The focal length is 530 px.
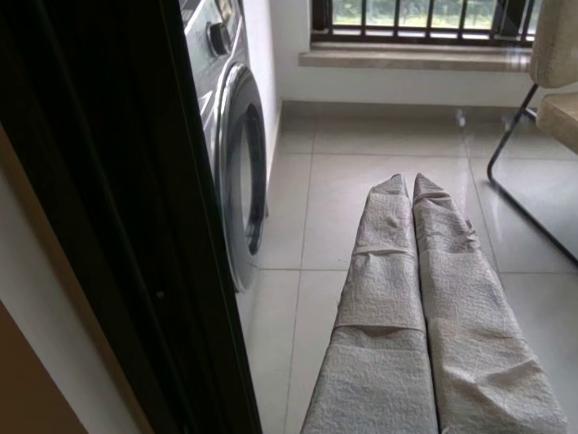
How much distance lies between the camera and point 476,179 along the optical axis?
5.810 feet

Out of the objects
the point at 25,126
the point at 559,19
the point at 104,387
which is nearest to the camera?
the point at 25,126

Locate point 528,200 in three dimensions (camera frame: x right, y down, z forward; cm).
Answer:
(80.2, -5.5, 167.7)

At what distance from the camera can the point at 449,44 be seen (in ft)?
6.446

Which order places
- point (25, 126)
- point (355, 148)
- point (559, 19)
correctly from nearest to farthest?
1. point (25, 126)
2. point (559, 19)
3. point (355, 148)

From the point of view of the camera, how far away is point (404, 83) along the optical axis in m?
1.990

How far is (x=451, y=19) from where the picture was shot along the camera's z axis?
6.309 feet

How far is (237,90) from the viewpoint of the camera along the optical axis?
103.3 cm

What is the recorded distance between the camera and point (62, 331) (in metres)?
0.492

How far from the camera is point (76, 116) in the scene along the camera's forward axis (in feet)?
1.361

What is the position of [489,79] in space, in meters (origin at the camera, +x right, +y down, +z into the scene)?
(0.767, -0.523, 1.941)

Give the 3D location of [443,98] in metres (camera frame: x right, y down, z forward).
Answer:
(0.605, -0.461, 2.013)

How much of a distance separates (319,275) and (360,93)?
84.7 centimetres

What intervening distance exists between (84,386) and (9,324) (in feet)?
0.441

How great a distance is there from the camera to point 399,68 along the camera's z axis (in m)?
1.951

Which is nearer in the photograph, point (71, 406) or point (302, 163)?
point (71, 406)

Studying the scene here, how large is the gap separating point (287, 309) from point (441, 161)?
0.814 meters

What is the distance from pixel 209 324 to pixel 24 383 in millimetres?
200

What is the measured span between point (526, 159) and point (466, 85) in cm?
37.3

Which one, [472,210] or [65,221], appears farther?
[472,210]

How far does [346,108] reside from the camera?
2.075m

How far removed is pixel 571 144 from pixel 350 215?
69.0cm
